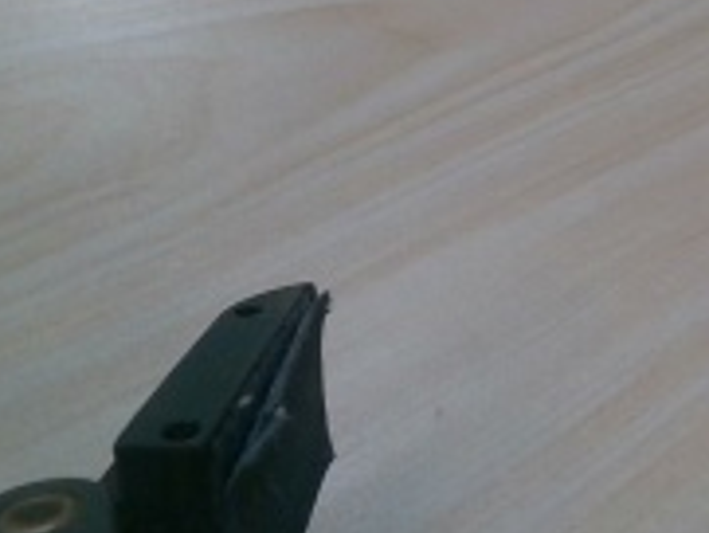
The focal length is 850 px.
Tell me the distance from the viewpoint to the surface at (436,527). (Unit: mm) Number only.
Answer:
142
Estimate the true distance between the surface at (283,487) and the surface at (170,511). (Unit: mm) Number only.
Answer:
16
Which is the more distant of the surface at (166,323) and the surface at (229,99)?
Answer:
surface at (229,99)
What's the camera's distance to the surface at (170,511), in mm? Number only.
Answer:
71
Any idea how far the surface at (699,115) is from the surface at (229,99), in mm? Number only.
Answer:
118
what depth is the surface at (699,115) at
(Unit: mm) Number only.
Answer:
211
how far away is the surface at (283,487) from the camera in this shot
(Unit: mm) Number only.
Answer:
85
What's the camera's distance to the surface at (283,56), in mm? Number only.
Answer:
197
